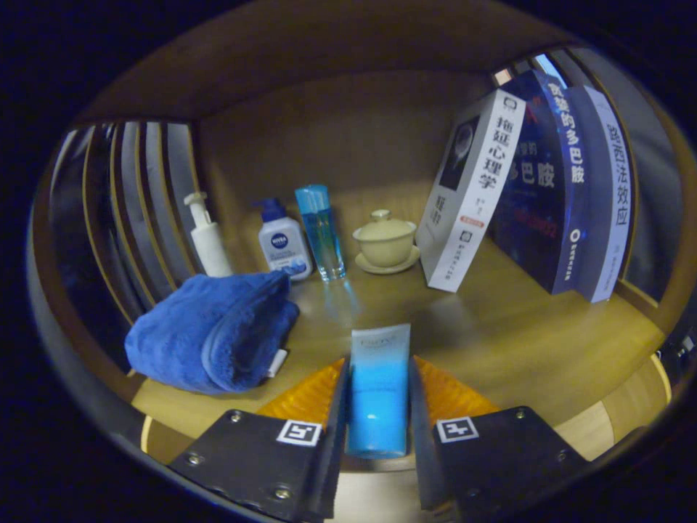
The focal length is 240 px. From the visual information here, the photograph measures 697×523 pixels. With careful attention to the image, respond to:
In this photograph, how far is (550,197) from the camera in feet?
0.502

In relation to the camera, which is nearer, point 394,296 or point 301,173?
point 394,296

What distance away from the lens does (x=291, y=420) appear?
0.066 meters

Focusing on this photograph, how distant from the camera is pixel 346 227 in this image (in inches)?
14.76

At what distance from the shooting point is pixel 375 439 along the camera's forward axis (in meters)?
0.078

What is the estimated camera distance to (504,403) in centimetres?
9.7

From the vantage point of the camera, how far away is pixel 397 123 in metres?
0.301

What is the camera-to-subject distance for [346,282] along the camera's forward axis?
30.7cm

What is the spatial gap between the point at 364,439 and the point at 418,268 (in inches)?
9.89

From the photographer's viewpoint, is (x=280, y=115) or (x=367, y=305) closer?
(x=367, y=305)

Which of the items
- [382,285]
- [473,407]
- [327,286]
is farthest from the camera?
[327,286]

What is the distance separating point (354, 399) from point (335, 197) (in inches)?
12.57

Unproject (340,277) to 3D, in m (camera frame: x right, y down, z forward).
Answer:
(-0.012, 0.024, 0.323)

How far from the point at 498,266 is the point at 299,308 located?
0.826ft

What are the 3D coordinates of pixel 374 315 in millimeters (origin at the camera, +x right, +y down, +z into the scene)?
(24, 60, 225)

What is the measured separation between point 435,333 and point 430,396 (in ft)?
0.331

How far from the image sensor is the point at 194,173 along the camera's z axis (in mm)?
315

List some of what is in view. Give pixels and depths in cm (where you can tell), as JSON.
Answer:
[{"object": "folded blue towel", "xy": [215, 334], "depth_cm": 13.9}, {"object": "tall clear blue bottle", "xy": [321, 232]}, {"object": "blue pump", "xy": [282, 243], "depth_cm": 31.5}, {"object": "blue tube", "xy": [380, 386], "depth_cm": 11.1}, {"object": "white pump bottle", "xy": [207, 235], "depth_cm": 28.5}, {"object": "wooden countertop", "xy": [535, 341], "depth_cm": 13.3}]
